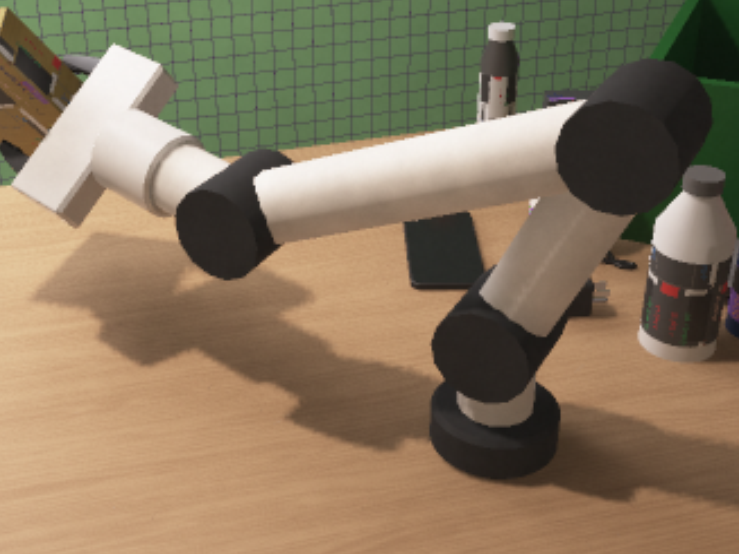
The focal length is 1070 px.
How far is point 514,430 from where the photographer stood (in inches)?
30.56

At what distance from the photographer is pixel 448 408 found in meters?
0.797

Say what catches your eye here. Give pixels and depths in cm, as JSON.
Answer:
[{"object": "phone", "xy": [444, 252], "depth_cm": 104.2}]

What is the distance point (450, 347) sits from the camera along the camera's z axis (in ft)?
2.453

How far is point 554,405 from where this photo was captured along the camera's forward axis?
2.628ft

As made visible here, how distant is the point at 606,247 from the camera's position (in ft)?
2.256

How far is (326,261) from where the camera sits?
1.043 m

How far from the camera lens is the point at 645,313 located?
3.001ft

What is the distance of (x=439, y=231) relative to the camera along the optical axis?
42.39 inches
